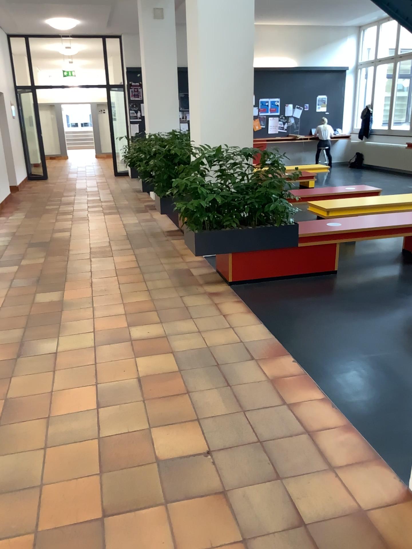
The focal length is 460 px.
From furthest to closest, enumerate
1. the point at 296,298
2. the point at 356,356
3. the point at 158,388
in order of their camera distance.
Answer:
the point at 296,298 → the point at 356,356 → the point at 158,388

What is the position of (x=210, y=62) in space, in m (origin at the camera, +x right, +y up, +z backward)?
(0.05, 2.07, -4.58)

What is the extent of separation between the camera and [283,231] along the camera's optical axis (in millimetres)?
4262

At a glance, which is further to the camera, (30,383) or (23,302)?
(23,302)

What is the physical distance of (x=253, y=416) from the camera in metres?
2.39

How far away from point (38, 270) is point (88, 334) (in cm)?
174

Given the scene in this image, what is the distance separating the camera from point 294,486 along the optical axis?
1926 millimetres

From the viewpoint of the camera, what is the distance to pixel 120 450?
2160 mm

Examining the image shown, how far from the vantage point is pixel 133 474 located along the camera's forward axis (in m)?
2.01

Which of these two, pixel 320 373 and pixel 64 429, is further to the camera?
pixel 320 373

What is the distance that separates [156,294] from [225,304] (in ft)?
2.14

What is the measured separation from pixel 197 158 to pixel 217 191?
444 mm

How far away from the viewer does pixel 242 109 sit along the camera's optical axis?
480 cm

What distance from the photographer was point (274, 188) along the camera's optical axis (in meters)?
4.12

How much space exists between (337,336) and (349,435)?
3.55 feet

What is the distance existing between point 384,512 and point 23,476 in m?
1.53

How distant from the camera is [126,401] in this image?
100 inches

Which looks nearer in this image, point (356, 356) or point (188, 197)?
point (356, 356)

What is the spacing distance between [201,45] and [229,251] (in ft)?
6.94

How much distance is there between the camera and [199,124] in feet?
15.6

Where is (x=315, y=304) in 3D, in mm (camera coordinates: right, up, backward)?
(918, -300, -3795)

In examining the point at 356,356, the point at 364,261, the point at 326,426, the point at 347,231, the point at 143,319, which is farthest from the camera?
the point at 364,261

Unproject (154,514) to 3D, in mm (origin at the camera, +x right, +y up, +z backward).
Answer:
(-200, -976, -1807)
